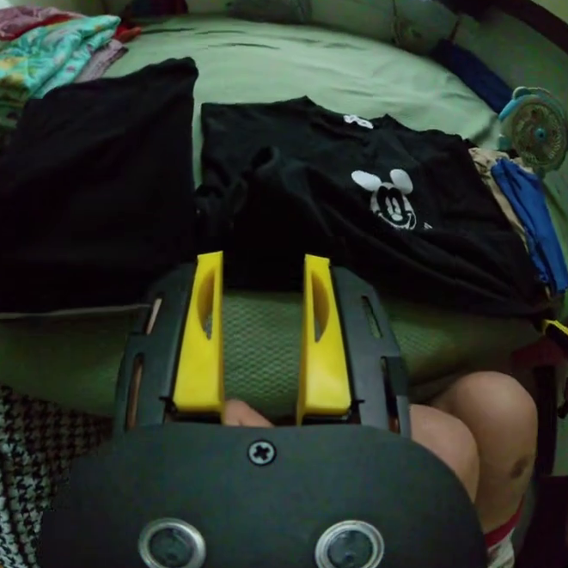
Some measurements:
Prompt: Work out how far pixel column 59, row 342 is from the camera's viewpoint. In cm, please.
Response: 16.9

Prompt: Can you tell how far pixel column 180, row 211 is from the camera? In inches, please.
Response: 7.7

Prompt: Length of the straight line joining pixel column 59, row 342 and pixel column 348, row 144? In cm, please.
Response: 44.1

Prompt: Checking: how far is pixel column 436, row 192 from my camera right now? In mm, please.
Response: 316

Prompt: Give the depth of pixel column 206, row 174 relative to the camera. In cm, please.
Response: 24.6

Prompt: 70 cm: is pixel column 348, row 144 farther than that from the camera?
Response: No

